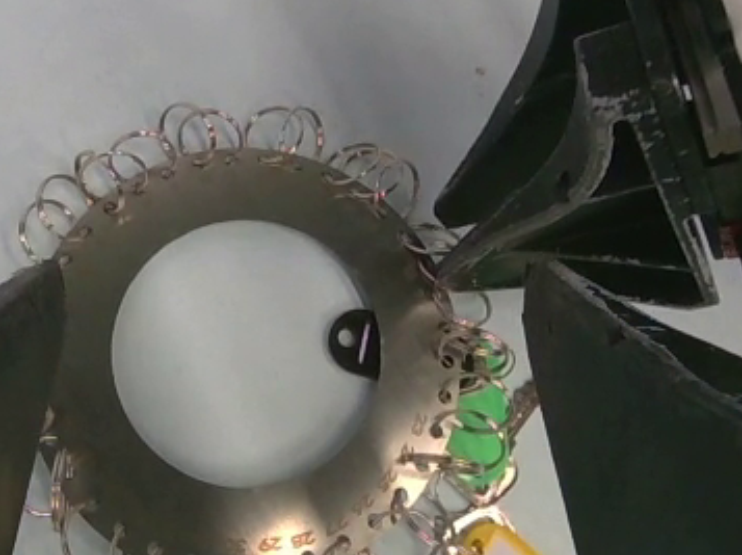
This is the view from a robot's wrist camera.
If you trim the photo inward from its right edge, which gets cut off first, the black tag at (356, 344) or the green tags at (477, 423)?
The green tags
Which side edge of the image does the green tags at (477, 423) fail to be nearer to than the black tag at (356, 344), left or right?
Left
